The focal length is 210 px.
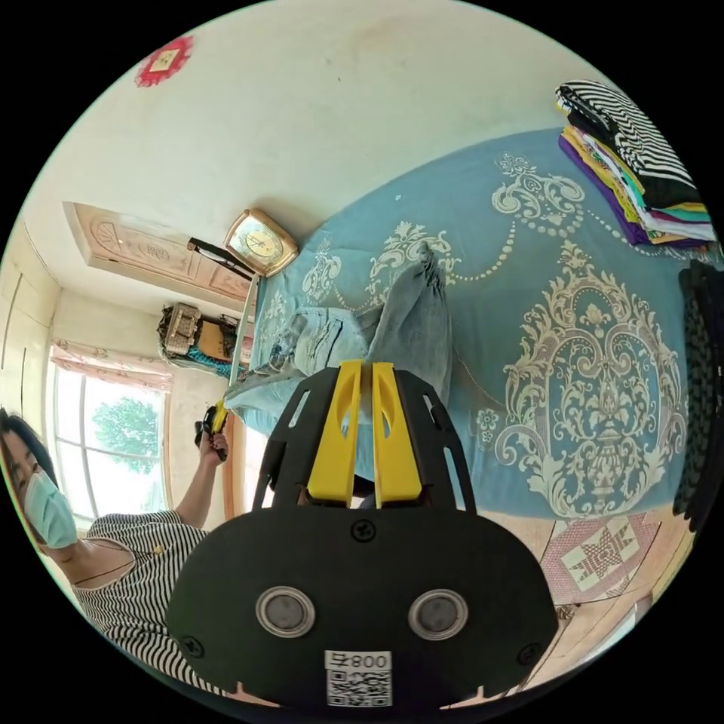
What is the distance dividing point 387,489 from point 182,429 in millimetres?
3001

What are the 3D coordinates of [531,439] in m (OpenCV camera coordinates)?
(0.230, 0.099, 0.229)

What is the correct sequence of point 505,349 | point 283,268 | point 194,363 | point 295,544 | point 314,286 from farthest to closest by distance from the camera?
point 194,363
point 283,268
point 314,286
point 505,349
point 295,544

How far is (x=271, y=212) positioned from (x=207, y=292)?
1.294 meters

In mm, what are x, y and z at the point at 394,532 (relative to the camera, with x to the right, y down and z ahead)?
(7, 42, 44)

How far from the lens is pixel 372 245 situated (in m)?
0.519

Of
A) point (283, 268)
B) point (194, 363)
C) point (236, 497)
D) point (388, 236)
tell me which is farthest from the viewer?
point (236, 497)

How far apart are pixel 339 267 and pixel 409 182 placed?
13.16 inches

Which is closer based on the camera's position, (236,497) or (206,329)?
(206,329)

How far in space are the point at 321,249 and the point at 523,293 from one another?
0.671 m

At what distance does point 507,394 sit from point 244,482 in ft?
9.172

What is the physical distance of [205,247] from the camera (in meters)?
0.828

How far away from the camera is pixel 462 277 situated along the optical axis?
34.5cm

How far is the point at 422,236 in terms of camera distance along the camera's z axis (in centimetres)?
41.5

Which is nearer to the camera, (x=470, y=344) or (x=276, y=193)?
(x=470, y=344)

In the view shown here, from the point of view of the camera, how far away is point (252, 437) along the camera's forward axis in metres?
2.035

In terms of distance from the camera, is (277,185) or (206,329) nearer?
(277,185)

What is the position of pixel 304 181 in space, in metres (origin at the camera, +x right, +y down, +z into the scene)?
(-0.209, -0.635, 0.537)

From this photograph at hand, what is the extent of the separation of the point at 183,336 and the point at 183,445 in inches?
55.84

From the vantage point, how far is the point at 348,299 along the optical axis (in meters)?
0.545

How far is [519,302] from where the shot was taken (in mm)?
271

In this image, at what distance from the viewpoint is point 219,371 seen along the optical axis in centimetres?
195.7

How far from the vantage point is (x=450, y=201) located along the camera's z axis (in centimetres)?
37.3
